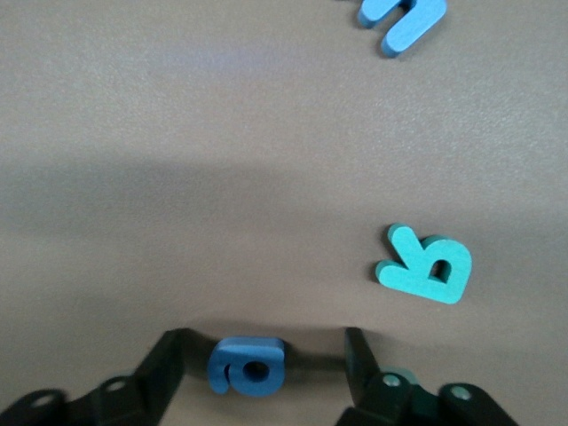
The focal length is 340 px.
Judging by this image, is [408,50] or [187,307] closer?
[408,50]

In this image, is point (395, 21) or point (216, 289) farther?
point (216, 289)

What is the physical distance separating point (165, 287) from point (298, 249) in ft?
0.199

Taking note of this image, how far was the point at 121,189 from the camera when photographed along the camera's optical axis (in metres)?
0.144

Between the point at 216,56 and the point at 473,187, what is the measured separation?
11.4 cm

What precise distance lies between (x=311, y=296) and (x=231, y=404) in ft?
0.212

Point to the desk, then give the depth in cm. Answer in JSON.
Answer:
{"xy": [266, 177], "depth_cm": 14.0}

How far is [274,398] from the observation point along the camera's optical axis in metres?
0.156

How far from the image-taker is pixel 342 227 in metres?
0.142

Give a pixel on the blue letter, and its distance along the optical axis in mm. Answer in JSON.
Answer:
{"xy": [248, 365], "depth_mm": 151}

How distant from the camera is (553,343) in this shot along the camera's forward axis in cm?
14.5

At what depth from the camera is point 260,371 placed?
0.151 metres

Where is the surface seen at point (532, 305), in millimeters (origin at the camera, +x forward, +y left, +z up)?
(143, -103, -38)

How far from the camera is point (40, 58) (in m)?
0.138

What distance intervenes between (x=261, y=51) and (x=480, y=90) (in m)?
0.086

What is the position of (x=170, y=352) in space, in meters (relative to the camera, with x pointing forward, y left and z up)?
(0.138, 0.046, -0.056)

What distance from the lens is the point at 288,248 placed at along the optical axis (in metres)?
0.144

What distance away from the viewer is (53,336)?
15.6 cm
